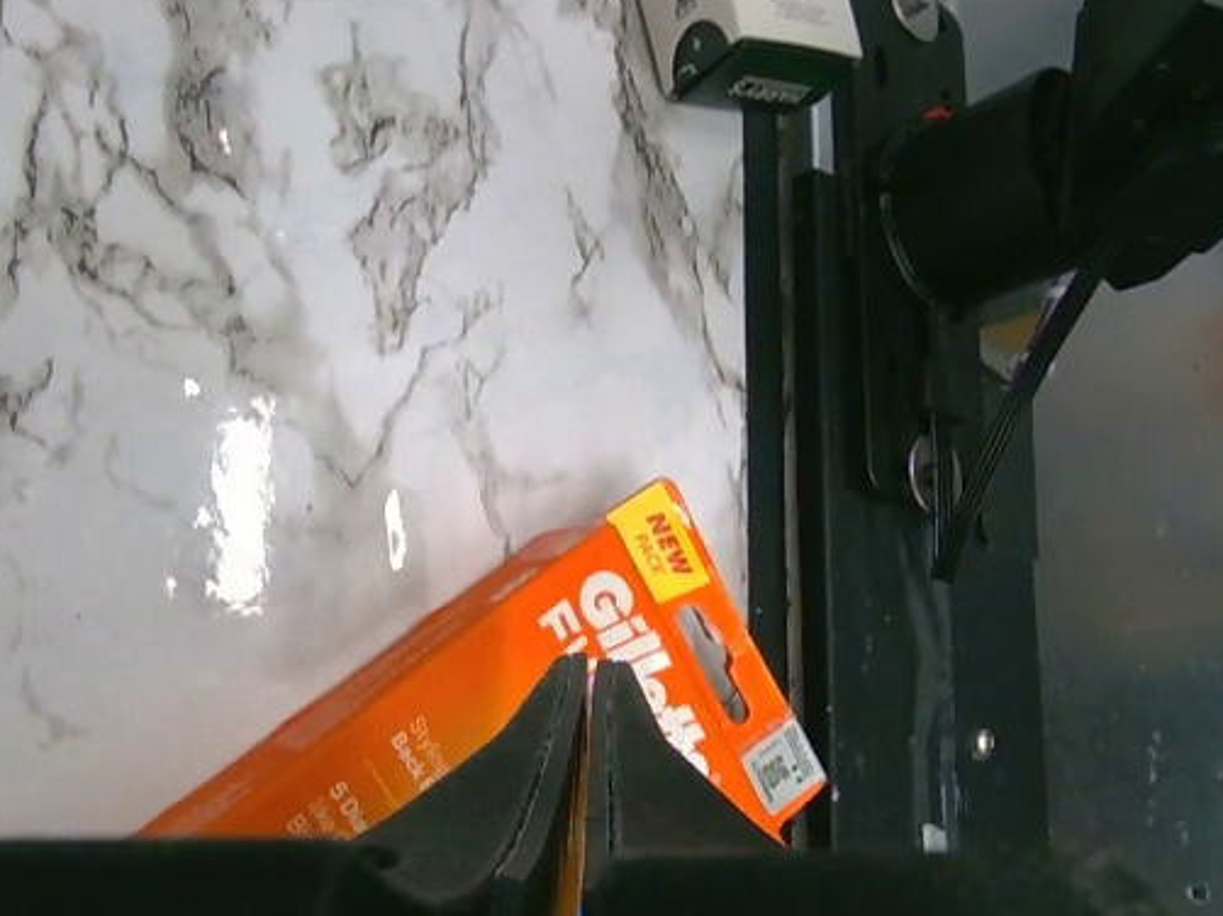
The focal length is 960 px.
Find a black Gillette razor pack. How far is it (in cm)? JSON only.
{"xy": [741, 35], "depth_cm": 25.0}
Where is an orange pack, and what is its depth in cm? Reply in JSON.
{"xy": [629, 590], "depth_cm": 21.8}
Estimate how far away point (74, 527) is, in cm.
17.1
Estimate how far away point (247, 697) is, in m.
0.187
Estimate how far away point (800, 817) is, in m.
0.289
